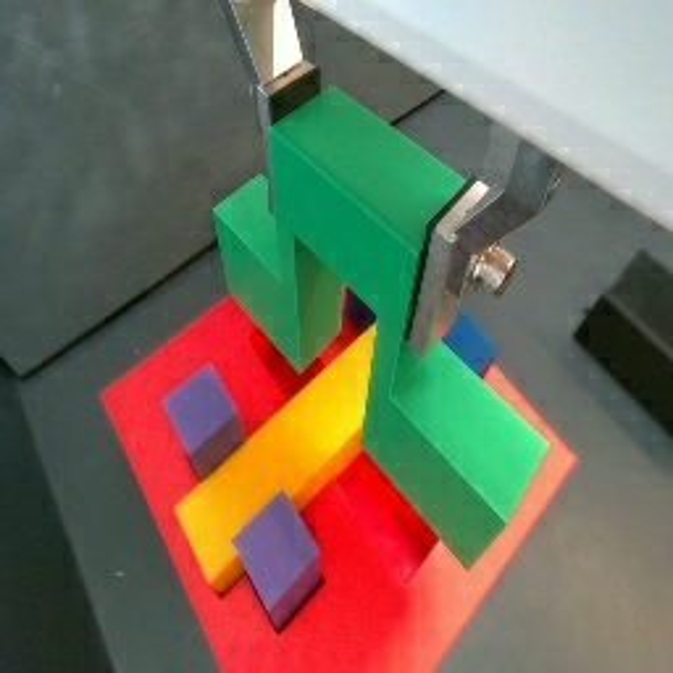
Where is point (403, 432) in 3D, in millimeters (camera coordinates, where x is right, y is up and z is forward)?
(29, -27, 161)

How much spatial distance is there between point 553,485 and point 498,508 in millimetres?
156

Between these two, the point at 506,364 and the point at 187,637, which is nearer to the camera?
the point at 187,637

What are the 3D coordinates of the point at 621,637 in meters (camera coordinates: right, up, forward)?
(0.198, -0.151, 0.275)

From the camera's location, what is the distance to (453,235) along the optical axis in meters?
0.107

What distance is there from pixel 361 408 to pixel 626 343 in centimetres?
24.5

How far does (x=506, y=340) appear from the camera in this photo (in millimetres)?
375

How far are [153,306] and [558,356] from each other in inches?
14.60

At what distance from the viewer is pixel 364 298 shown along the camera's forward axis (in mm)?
142

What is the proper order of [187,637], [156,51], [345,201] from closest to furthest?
[345,201]
[187,637]
[156,51]

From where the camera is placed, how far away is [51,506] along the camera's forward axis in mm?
292

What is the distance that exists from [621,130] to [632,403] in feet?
1.224

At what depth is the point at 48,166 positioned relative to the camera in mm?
331

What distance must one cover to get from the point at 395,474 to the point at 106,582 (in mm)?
222

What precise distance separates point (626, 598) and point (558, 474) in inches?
3.70

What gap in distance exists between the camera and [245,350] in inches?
11.74

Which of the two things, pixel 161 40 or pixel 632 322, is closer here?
pixel 632 322

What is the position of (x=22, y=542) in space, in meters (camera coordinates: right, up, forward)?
(-0.180, -0.090, 0.240)

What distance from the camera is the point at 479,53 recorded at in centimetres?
6.6

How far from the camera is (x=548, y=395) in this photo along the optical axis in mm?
352

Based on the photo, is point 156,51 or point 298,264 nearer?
point 298,264

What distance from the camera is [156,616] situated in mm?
272

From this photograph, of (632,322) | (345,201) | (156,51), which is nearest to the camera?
(345,201)
